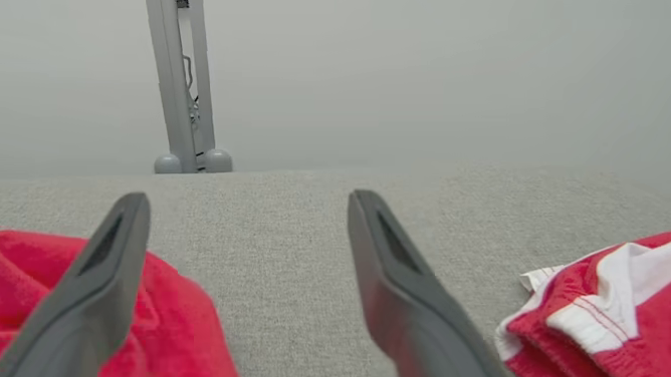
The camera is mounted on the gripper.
Could you estimate how far the spot at (433, 221) is from the camera? Measure in millimeters.
Answer: 351
Is the camera more than 2000 mm away from the spot at (191, 131)? Write 1 for yes and 0 for no.
Answer: 0
What distance is the spot at (662, 305) from the camera at? Measure in millimeters.
Answer: 239
